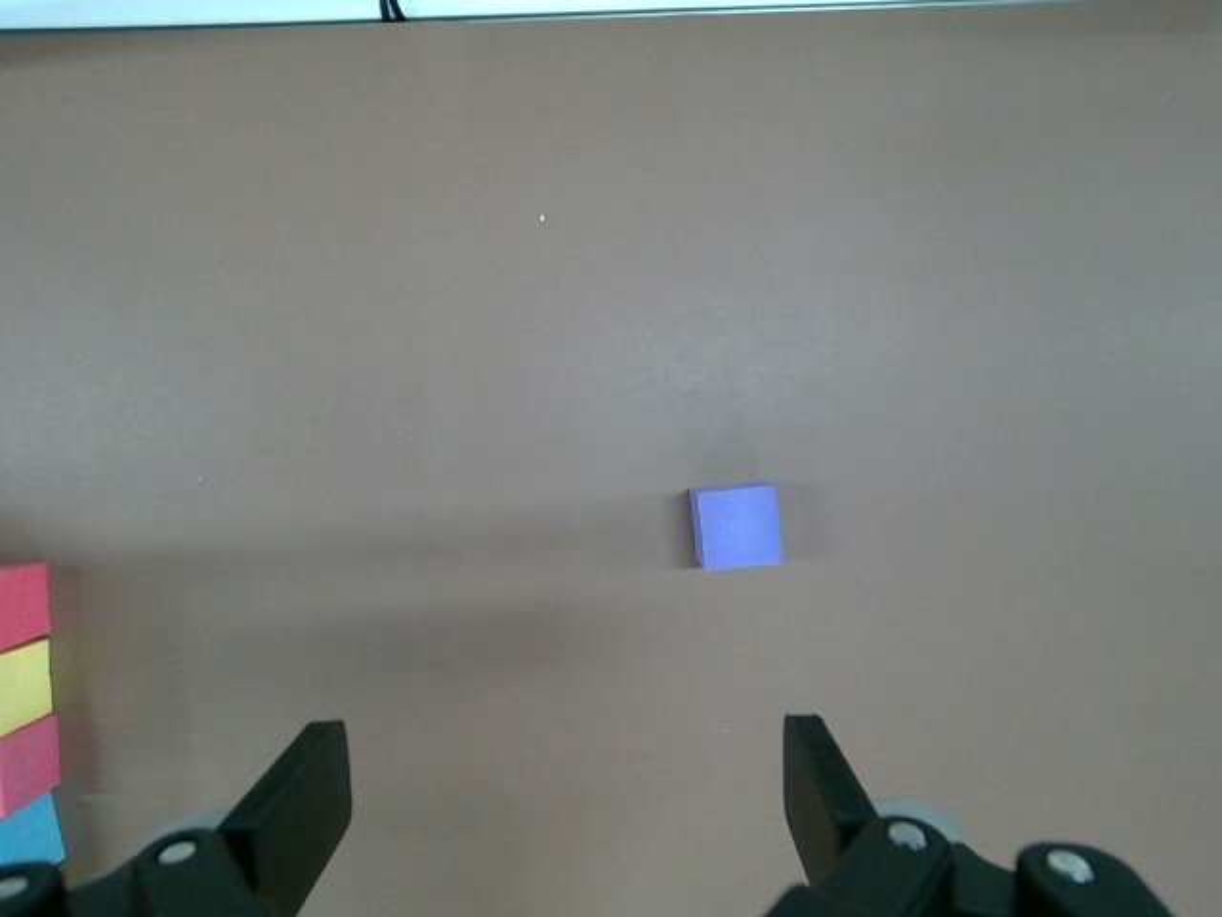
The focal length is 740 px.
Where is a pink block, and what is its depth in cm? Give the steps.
Pixel: (23, 583)
Edge pixels: (25, 566), (25, 640)
Size in the image = 640 - 566 = 74 px
Physical size ≈ 6.0 cm
Depth = focal length · physical size / size in the image = 740 · 6.0 / 74 = 60.0 cm
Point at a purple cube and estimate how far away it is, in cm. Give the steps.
Pixel: (736, 520)
Edge pixels: (693, 531), (779, 522)
Size in the image = √((779 - 693)² + (531 - 522)²) = 86 px
Physical size ≈ 6.5 cm
Depth = focal length · physical size / size in the image = 740 · 6.5 / 86 = 55.9 cm
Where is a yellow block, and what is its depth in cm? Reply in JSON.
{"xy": [27, 663], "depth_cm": 59.1}
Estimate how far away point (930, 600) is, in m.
0.619
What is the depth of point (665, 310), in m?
0.610
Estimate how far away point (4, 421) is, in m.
0.607
